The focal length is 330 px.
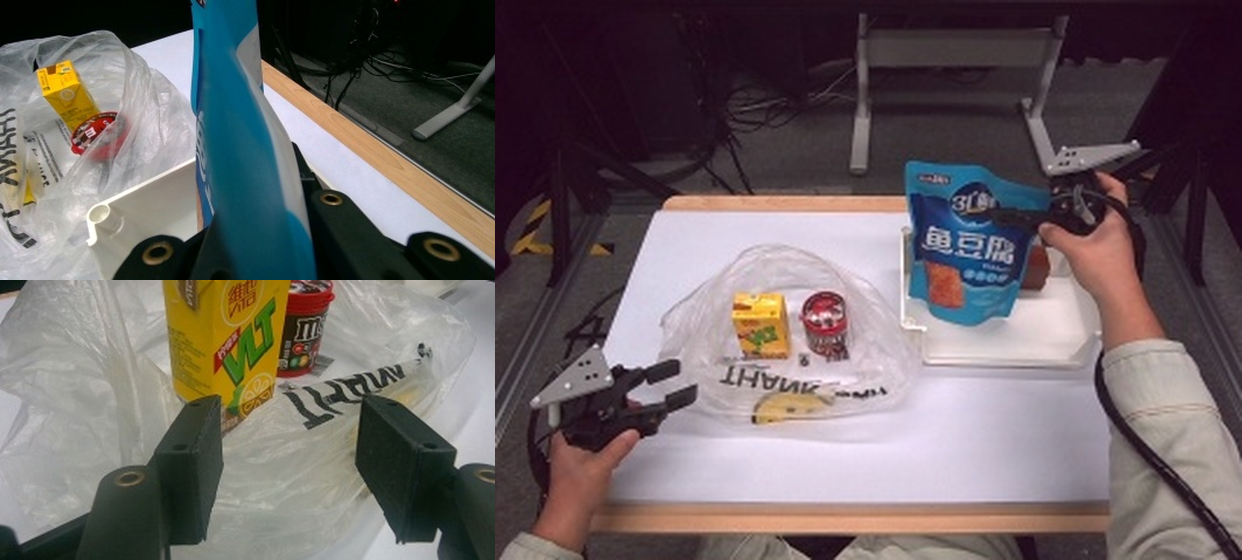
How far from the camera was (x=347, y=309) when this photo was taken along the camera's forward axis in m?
0.301

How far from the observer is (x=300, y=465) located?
5.52 inches

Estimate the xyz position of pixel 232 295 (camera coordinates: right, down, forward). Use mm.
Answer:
(-8, -64, 172)

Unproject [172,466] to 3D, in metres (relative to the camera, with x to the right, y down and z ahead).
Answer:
(-0.017, 0.011, 0.077)

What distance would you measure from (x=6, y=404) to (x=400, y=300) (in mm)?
335

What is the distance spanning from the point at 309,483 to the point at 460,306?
46.0cm

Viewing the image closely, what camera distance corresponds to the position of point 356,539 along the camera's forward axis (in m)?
0.176

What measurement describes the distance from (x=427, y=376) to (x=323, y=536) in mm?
126

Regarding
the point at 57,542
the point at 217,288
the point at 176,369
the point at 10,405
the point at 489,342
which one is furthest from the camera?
the point at 489,342

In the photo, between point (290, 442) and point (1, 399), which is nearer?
point (290, 442)

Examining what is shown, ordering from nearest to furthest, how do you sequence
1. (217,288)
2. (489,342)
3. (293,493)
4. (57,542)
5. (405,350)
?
(57,542) < (293,493) < (217,288) < (405,350) < (489,342)

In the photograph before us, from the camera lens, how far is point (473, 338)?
0.255m

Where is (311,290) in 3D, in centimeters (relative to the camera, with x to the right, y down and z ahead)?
(4.8, -9.7, 24.5)

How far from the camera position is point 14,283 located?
146.3 centimetres

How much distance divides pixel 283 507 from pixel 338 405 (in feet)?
0.205

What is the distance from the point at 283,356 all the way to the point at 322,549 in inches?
6.21

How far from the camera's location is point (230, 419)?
227mm

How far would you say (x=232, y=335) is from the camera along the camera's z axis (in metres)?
0.188

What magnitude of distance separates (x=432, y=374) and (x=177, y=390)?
0.170m

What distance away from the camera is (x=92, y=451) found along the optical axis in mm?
180

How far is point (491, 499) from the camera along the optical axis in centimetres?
5.9

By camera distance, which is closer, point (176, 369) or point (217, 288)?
point (217, 288)

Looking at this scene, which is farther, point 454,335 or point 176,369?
point 454,335
